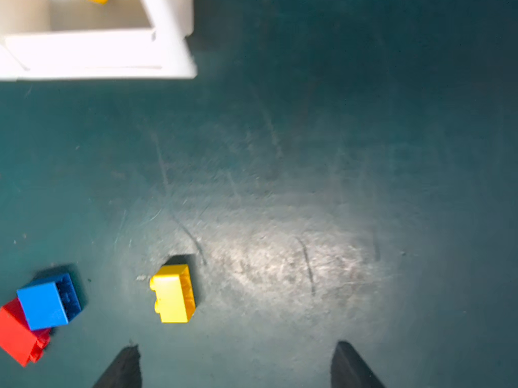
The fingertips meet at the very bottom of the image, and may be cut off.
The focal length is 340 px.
(1) Forward distance along the approach axis, fingertips to the yellow brick at (174, 292)?
Solution: Still 10.7 cm.
(2) Which way is the yellow brick at (174, 292), left or right of the gripper jaws?
Solution: The yellow brick at (174, 292)? left.
